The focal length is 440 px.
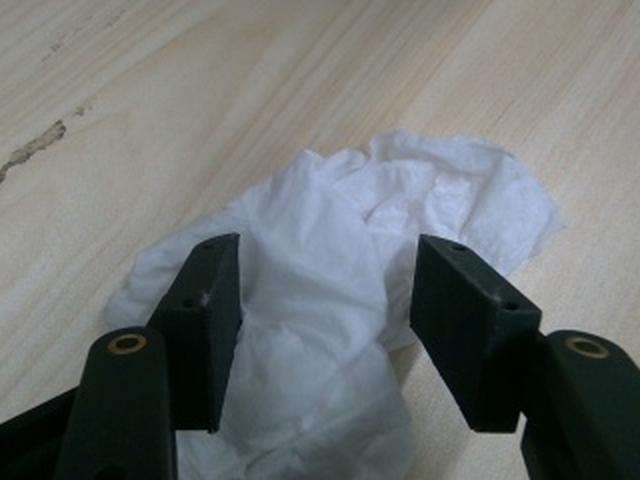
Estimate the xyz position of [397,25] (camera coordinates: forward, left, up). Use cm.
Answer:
(14.6, -2.5, 7.2)

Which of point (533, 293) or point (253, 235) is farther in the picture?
point (533, 293)

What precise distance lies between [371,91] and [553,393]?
10.1 cm

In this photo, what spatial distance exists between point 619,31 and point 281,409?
6.68 inches

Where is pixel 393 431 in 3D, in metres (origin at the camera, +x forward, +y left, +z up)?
(0.087, -0.014, -0.038)

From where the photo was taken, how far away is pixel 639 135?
0.470 ft

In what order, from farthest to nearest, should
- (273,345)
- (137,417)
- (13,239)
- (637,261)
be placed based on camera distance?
(637,261)
(13,239)
(273,345)
(137,417)

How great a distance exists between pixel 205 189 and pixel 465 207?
0.226 feet

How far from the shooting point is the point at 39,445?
57 millimetres

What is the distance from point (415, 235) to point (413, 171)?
0.061 feet

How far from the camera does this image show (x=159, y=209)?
0.115 meters

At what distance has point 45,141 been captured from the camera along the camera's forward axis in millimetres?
117

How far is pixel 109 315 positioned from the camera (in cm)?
10.4

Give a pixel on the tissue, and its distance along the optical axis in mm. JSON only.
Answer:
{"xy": [347, 301], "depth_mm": 86}

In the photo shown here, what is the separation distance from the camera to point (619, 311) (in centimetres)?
12.4

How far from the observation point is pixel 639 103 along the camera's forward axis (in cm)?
14.8

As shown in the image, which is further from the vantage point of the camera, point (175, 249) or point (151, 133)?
point (151, 133)

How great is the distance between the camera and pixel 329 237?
0.298 feet
